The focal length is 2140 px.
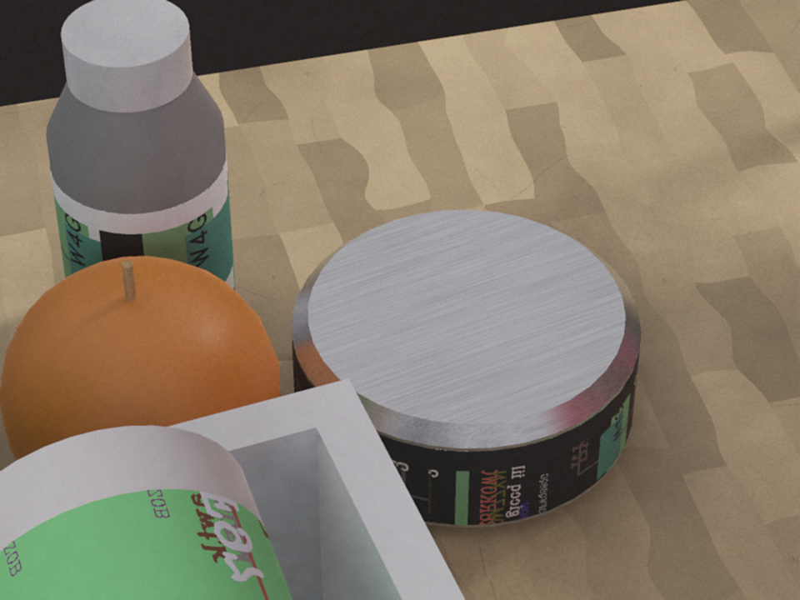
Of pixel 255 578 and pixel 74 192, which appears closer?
pixel 255 578

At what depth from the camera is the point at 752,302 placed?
57.4 centimetres

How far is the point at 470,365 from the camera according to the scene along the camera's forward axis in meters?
0.505

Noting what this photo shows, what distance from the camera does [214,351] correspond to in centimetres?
48.1

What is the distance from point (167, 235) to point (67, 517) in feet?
0.530

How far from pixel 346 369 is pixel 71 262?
81mm

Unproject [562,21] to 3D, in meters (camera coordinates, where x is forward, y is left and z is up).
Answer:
(0.672, -0.051, 0.087)

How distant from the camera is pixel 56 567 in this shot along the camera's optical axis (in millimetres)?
363

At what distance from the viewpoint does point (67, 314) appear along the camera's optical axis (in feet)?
1.588

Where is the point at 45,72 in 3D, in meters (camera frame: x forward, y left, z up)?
(0.825, 0.137, 0.087)

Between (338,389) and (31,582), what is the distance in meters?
0.098

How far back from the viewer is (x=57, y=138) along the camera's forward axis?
0.514m

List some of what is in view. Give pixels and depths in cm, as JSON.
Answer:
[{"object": "can", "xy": [477, 359], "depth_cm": 50.7}]

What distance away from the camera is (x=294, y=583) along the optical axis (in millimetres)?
463

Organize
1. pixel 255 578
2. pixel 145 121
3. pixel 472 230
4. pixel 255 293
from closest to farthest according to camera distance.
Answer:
pixel 255 578 < pixel 145 121 < pixel 472 230 < pixel 255 293

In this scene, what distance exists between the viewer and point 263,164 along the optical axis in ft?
2.028

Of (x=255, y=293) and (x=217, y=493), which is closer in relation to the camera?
(x=217, y=493)

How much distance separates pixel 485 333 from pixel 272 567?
14.6 centimetres
